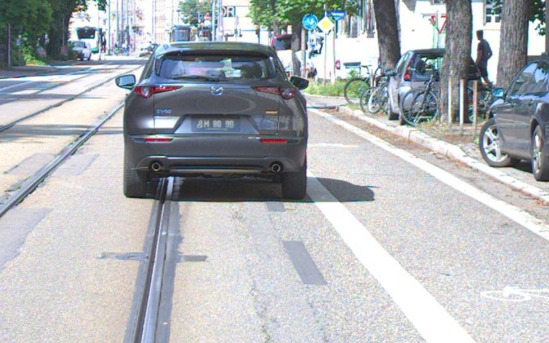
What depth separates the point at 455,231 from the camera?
19.0 meters

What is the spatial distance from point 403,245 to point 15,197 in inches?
216

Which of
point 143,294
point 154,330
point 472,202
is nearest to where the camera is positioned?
point 154,330

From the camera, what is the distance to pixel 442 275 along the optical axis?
15.4 meters

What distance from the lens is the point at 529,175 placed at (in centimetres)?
2688

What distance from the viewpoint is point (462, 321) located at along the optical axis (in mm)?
12693

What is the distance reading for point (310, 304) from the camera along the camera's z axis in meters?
13.4

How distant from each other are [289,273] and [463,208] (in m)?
6.62

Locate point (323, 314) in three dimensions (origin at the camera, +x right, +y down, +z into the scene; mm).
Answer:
(280, 811, 12780)

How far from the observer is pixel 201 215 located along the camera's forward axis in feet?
64.4

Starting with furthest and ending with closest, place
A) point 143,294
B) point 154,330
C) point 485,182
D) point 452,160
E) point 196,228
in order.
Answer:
1. point 452,160
2. point 485,182
3. point 196,228
4. point 143,294
5. point 154,330

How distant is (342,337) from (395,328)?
0.51m

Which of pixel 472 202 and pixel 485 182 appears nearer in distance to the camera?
pixel 472 202

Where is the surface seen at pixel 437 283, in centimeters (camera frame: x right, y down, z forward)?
(108, 74, 1477)

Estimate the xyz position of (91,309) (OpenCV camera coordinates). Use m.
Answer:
(-1.07, 0.80, 13.00)

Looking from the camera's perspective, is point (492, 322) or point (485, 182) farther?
point (485, 182)

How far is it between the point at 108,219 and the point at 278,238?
2090 millimetres

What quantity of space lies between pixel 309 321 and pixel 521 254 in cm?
529

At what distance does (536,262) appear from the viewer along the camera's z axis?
16.7 m

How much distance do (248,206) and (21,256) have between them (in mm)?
5122

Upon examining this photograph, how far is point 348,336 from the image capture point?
1183cm

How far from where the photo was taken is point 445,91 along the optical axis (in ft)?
130
